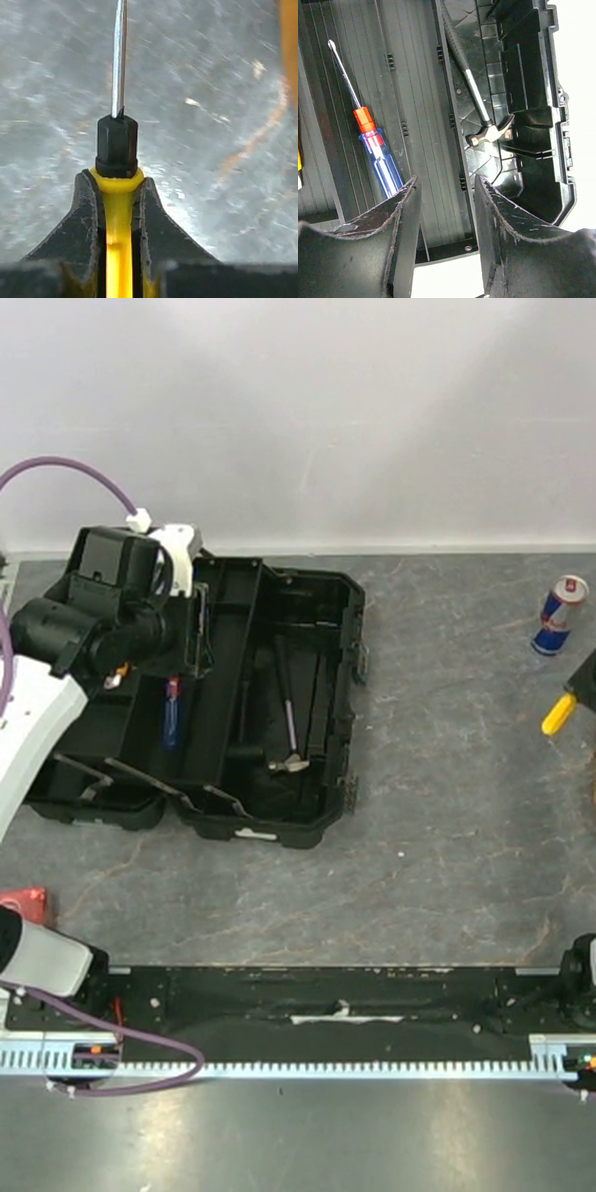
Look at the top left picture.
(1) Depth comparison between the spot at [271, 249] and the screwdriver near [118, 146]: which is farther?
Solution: the spot at [271, 249]
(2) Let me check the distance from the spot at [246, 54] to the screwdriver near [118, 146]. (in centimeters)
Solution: 16.3 centimeters
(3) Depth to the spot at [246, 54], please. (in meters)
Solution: 0.264 meters
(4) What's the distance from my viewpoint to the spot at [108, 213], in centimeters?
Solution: 10.8 centimeters
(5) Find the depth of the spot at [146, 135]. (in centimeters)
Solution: 29.5 centimeters
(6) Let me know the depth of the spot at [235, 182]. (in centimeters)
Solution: 28.8 centimeters
